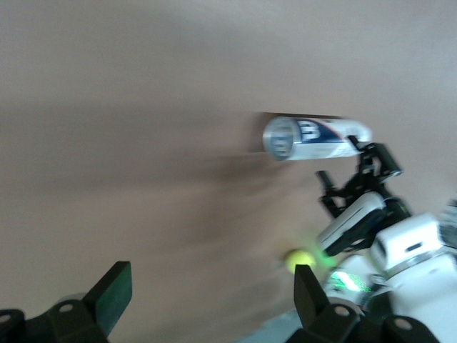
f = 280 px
[request] How distant is the can located at (x=293, y=138) from the gripper fingertips?
[reply] 0.315 meters
